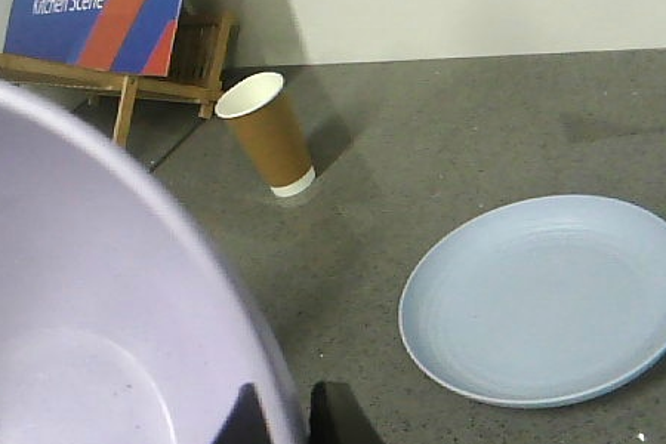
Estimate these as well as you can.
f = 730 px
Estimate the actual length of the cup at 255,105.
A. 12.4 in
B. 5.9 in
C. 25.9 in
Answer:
B.
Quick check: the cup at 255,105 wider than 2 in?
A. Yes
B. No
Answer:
A.
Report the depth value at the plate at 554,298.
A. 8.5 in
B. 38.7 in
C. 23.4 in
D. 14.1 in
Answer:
C.
